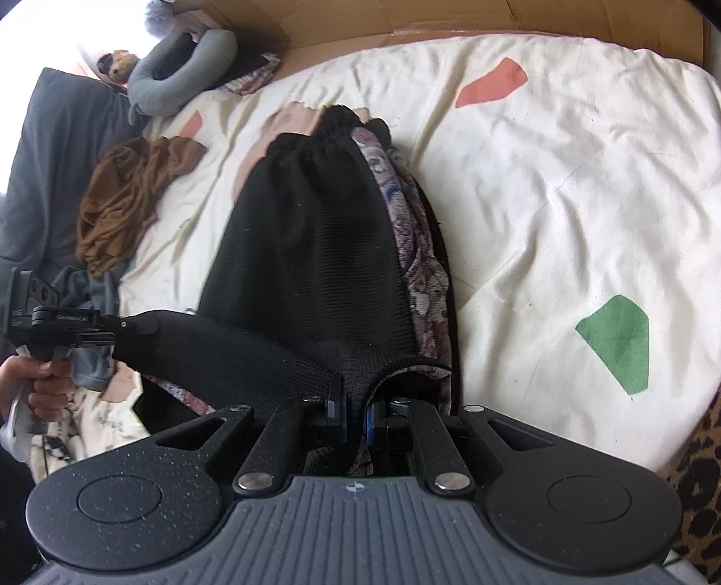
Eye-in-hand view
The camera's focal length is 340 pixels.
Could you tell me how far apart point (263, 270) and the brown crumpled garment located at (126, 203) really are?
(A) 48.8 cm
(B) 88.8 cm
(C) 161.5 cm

(A) 48.8 cm

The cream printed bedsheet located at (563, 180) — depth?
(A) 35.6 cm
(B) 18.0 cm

(B) 18.0 cm

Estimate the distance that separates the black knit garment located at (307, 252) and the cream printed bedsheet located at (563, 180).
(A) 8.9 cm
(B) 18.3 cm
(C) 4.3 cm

(B) 18.3 cm

